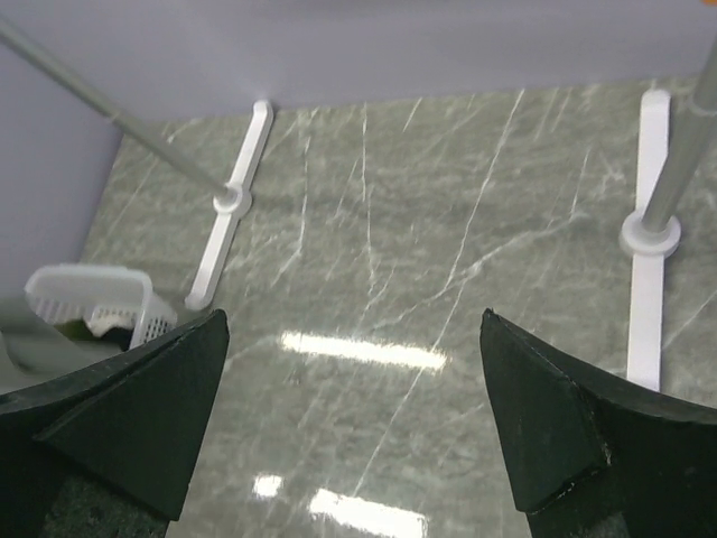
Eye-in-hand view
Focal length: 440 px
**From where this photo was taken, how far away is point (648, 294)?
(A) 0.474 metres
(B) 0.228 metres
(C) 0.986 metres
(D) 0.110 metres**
A

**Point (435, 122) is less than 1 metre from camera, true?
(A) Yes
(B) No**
A

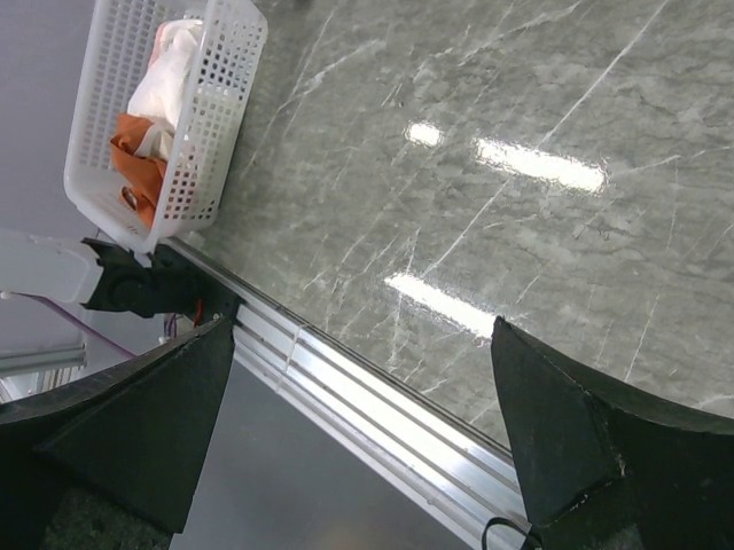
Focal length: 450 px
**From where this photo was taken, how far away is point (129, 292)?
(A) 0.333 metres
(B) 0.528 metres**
B

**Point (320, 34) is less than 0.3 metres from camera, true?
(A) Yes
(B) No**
B

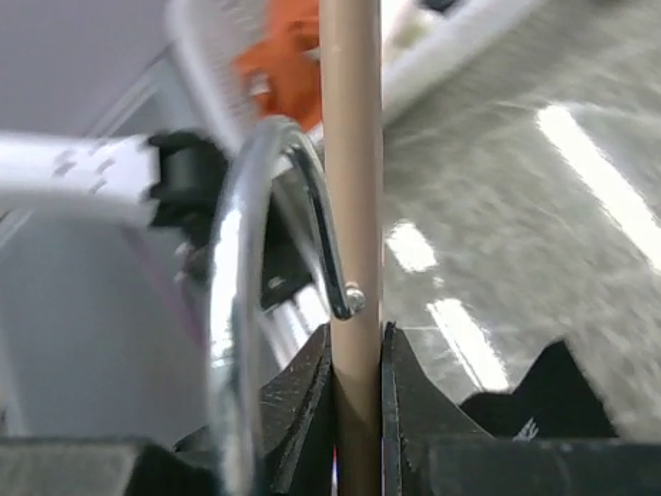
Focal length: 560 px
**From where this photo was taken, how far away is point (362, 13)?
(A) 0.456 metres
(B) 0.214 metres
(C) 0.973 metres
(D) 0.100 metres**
D

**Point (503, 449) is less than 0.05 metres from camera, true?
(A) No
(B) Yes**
B

